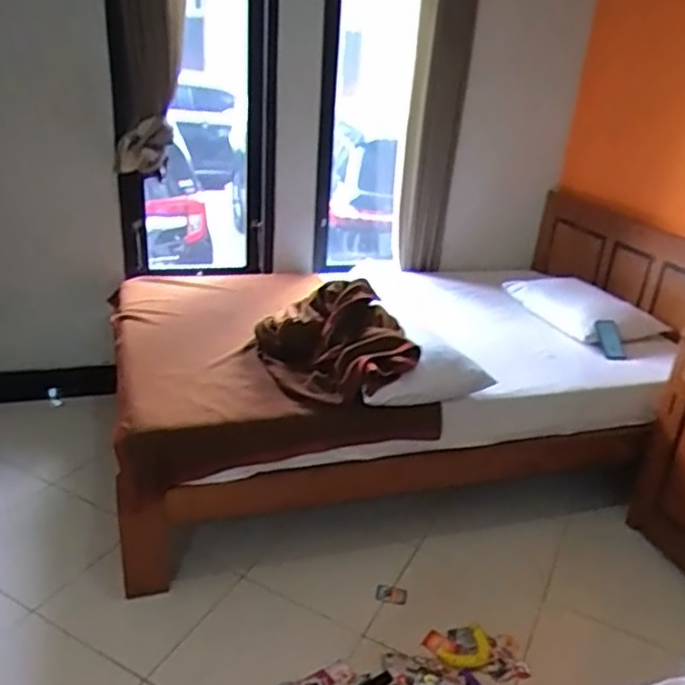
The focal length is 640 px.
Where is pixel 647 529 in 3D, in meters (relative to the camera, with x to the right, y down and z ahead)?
(1.007, 0.617, 2.130)

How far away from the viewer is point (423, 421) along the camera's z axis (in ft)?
6.182

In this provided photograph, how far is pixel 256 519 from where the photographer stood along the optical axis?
1.913 metres

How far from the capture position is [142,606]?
1.769m

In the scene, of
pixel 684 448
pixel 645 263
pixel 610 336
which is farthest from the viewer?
pixel 645 263

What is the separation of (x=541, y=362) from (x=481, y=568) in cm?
73.6

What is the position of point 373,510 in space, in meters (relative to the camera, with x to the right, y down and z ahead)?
(0.098, 0.526, 2.022)

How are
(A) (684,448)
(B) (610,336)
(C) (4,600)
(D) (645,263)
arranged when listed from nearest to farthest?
(C) (4,600) → (A) (684,448) → (B) (610,336) → (D) (645,263)

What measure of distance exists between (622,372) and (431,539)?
0.861 m

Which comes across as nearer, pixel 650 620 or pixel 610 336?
pixel 650 620

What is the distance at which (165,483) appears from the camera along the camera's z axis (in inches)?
68.22

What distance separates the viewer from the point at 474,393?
1894 mm

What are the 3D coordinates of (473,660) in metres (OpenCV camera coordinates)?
(0.342, 0.828, 1.680)

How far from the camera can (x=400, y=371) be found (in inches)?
71.92

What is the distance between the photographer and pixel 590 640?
1765 mm

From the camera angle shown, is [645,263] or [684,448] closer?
[684,448]

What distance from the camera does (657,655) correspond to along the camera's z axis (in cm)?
171.9

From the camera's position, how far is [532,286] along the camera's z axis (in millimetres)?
2761

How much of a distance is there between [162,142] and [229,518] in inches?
60.73

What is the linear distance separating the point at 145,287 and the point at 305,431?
1.108 m

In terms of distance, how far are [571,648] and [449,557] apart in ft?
1.394

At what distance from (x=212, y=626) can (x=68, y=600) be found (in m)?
0.406

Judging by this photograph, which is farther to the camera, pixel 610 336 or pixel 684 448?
pixel 610 336
